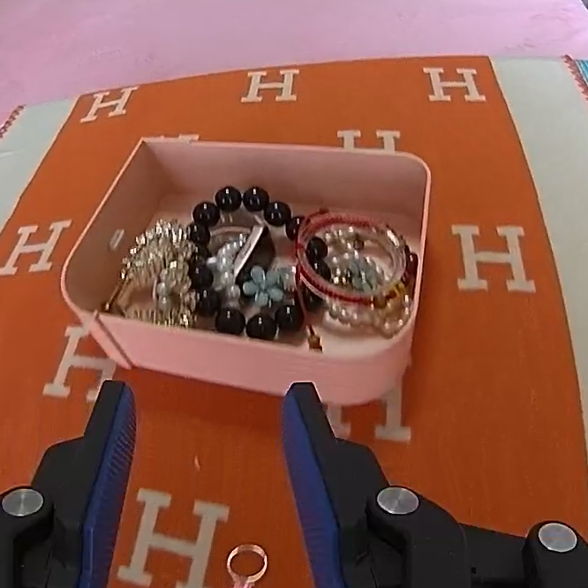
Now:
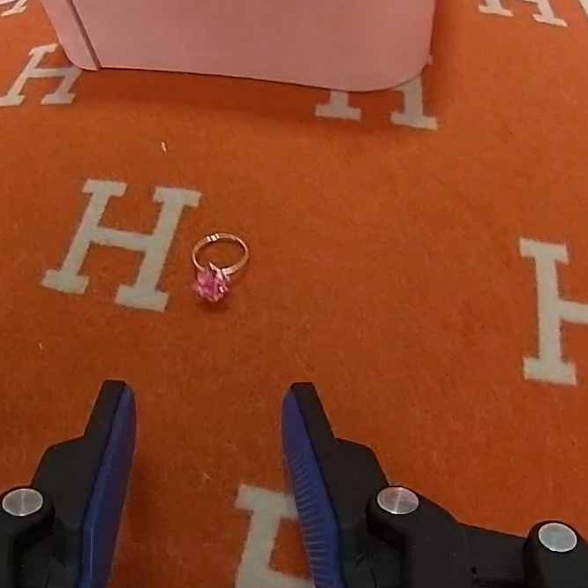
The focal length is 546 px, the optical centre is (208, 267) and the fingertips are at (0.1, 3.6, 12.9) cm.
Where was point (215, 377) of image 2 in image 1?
out of view
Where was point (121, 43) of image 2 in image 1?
[149, 354]
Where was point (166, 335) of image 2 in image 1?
out of view
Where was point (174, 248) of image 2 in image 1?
[213, 555]
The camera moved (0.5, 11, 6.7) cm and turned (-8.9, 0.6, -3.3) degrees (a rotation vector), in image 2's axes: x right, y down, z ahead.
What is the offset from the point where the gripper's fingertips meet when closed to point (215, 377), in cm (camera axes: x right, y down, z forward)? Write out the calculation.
Same point in image 1: out of view, so can't triangulate
Estimated depth ≈ 16.5 cm
Right of the camera = (x - centre x) × depth / focal length = (215 - 208) × 16.5 / 546 = 0.2 cm
Down from the camera = (y - centre y) × depth / focal length = (377 - 267) × 16.5 / 546 = 3.3 cm
Offset = (right, down, depth) - fingertips = (0.2, 3.3, 16.5) - (0.1, 3.6, 12.9) = (0.1, -0.3, 3.6) cm
Would the fingertips close on that exact spot? no
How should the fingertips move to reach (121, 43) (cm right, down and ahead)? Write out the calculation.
Same point in image 1: (149, 354)
Lens distortion: too large to triangulate
Estimated depth ≈ 24.5 cm
Right of the camera ≈ -4.2 cm
Down from the camera ≈ -10.8 cm
Offset = (right, down, depth) - fingertips = (-4.2, -10.8, 24.5) - (0.1, 3.6, 12.9) = (-4.3, -14.4, 11.6) cm
Would the fingertips close on that exact spot? no
